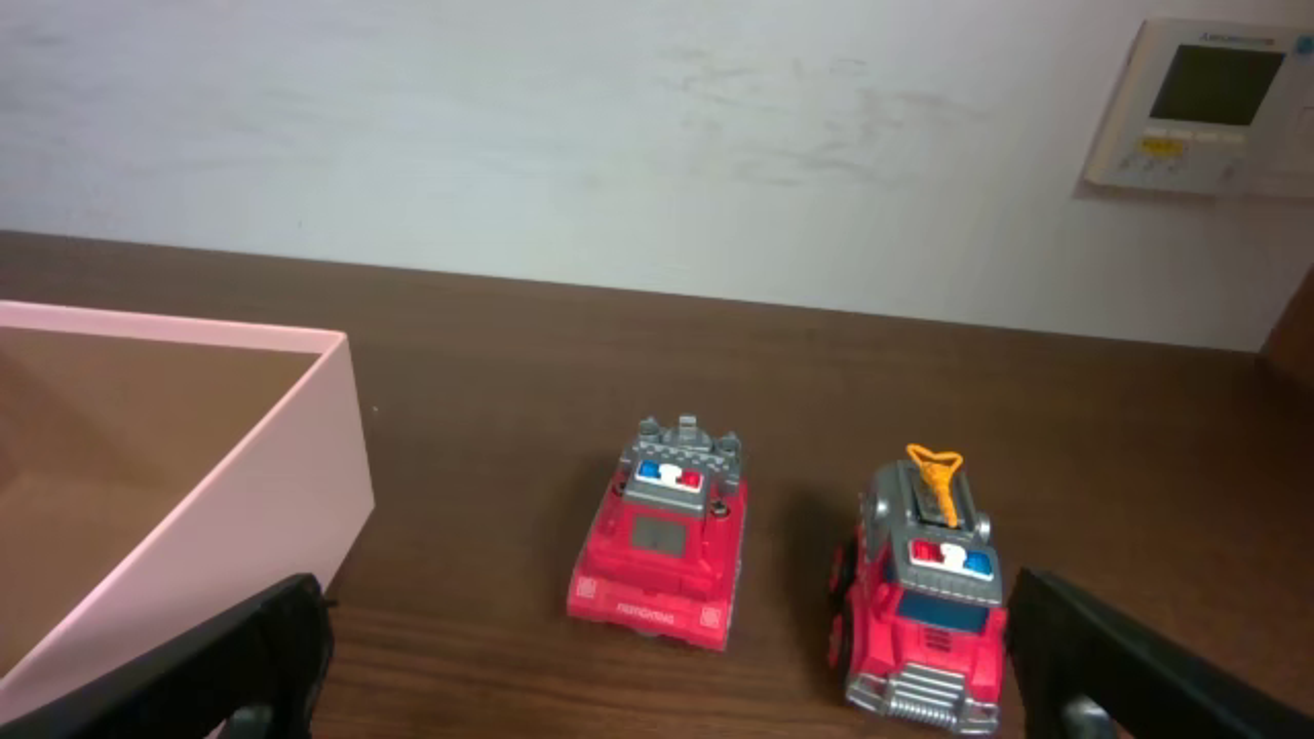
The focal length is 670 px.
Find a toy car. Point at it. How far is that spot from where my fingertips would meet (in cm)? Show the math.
Where the fingertips would meet: pixel (649, 611), depth ≈ 9.5 cm
Toy car: pixel (653, 577), depth ≈ 27.0 cm
Forward = object depth - fingertip depth = 27.0 - 9.5 = 17.5 cm
Right of the fingertips ≈ 0.1 cm
Down from the fingertips ≈ 5.1 cm
Distance = √(forward² + right² + down²) = √(17.5² + 0.1² + 5.1²) = 18.2 cm
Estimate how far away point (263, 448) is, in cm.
22.2
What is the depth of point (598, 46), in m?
0.528
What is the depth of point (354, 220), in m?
0.612
